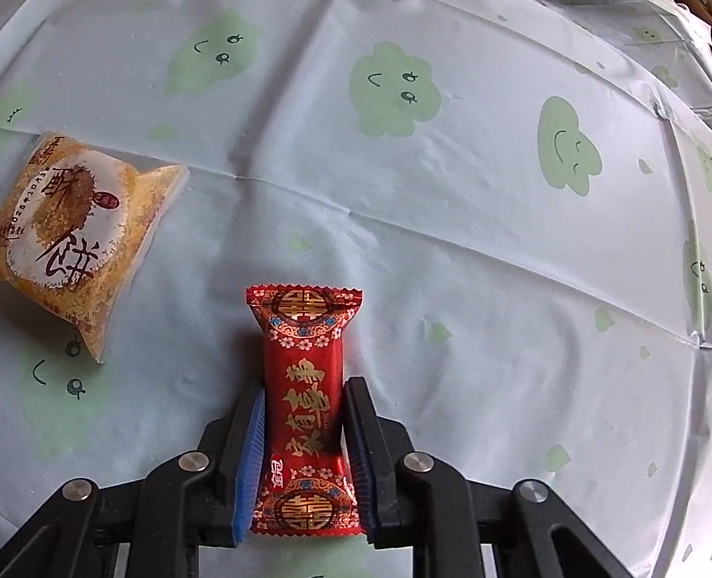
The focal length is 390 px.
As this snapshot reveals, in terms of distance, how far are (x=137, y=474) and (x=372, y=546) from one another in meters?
0.084

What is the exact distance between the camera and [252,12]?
17.1cm

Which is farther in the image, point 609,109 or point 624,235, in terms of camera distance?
point 609,109

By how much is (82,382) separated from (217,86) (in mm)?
141

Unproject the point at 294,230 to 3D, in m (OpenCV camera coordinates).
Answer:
(-0.022, -0.021, 0.139)

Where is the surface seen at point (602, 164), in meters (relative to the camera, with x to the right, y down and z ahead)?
(0.141, -0.068, 0.177)

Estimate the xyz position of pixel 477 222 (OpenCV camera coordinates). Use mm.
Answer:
(51, -27, 153)

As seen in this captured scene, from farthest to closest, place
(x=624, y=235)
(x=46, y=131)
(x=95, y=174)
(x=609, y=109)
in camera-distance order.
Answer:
(x=609, y=109) → (x=624, y=235) → (x=46, y=131) → (x=95, y=174)

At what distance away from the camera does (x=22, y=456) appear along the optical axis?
96 millimetres

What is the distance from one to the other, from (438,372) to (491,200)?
0.077 m

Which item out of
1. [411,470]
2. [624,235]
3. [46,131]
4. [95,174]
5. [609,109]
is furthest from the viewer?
[609,109]

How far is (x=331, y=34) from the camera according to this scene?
17.3 centimetres

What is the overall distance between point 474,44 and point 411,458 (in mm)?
218

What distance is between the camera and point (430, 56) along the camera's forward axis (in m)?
0.178

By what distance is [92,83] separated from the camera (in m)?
0.145

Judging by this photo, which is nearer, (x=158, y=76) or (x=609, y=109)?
(x=158, y=76)

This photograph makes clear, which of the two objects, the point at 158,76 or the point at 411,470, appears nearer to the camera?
the point at 411,470

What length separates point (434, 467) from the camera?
78 mm

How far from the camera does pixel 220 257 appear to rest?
0.132 m

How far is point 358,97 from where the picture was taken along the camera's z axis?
162 mm

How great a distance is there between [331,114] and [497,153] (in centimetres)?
7.9

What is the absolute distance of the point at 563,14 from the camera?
17.32 inches

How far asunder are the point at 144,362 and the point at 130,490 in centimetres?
6.0
